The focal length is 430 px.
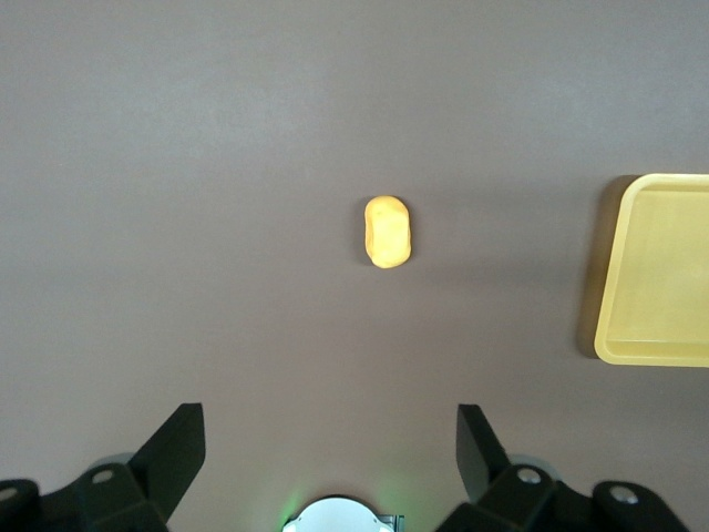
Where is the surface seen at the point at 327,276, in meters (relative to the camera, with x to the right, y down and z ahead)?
(-0.042, 0.008, 0.587)

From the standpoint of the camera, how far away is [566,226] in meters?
0.55

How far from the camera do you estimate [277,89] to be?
526 mm

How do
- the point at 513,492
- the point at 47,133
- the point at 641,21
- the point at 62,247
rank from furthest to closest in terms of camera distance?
the point at 62,247 → the point at 47,133 → the point at 641,21 → the point at 513,492

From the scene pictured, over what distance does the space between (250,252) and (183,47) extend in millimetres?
264

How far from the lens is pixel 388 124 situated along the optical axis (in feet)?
1.75

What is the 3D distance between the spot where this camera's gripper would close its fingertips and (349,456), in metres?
0.54

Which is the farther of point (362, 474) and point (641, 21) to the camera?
point (362, 474)

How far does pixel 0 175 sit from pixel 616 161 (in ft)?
2.63

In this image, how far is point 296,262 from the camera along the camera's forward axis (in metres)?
0.58

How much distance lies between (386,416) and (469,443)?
0.53 meters

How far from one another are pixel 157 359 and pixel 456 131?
0.53 metres

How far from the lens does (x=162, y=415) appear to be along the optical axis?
0.66m

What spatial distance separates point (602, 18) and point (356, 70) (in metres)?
0.29

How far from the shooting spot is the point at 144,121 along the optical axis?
0.54 metres

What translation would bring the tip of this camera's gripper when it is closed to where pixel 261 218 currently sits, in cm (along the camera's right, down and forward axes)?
(-11.7, -13.1, 40.6)

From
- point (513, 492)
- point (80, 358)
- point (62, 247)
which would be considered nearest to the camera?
point (513, 492)

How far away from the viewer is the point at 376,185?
55.3cm

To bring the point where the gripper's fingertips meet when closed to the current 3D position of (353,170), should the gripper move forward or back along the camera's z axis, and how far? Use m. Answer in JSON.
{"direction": "forward", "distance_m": 0.385}

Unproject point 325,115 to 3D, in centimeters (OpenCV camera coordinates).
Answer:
(-4.1, -19.2, 53.2)

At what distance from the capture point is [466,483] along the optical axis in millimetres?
136

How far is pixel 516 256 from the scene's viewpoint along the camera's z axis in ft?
1.86

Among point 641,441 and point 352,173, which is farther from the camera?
point 641,441

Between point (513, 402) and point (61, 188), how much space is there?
696 millimetres

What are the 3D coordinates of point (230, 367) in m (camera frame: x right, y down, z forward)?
(-0.187, 0.142, 0.630)

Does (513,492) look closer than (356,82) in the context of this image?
Yes

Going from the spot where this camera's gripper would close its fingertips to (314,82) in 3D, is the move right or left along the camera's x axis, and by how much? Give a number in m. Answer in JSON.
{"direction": "left", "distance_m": 0.043}
